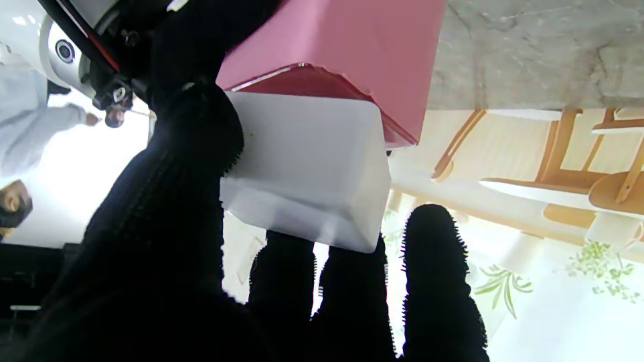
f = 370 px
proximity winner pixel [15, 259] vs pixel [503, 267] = pixel [503, 267]
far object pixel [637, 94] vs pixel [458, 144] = pixel [458, 144]
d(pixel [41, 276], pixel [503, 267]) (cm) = 391.0
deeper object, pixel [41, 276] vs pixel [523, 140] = pixel [41, 276]
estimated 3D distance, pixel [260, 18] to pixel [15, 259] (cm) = 410.5
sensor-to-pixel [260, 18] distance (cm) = 13.4
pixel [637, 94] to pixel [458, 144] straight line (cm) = 26.2
